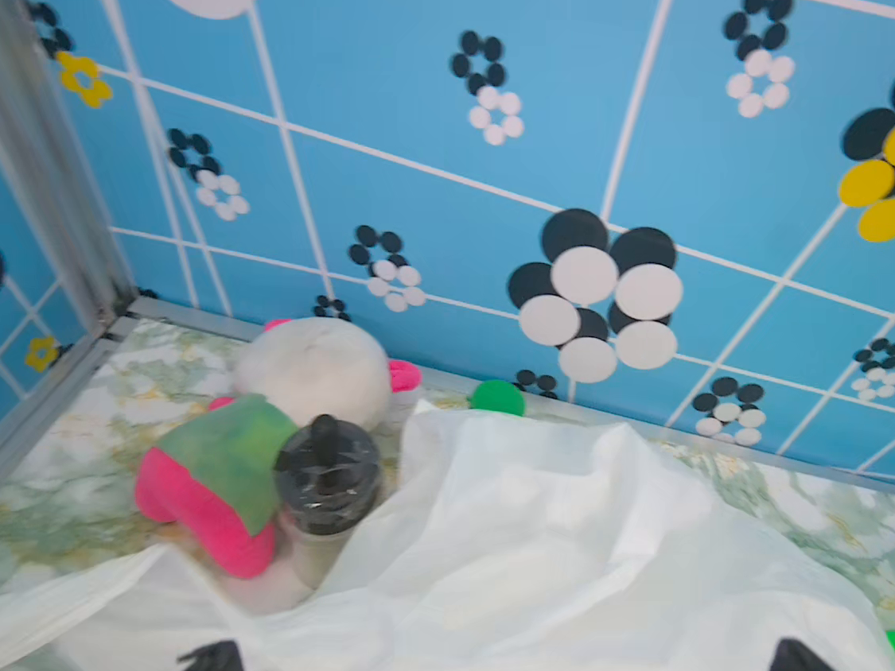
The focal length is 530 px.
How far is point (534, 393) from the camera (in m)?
0.56
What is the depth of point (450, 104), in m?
0.38
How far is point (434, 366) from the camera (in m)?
0.55
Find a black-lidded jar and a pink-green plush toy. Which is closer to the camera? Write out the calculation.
Black-lidded jar: pixel (326, 479), depth ~ 31.4 cm
Pink-green plush toy: pixel (218, 472), depth ~ 34.6 cm
Depths: 31.4 < 34.6
Closer to the camera: black-lidded jar
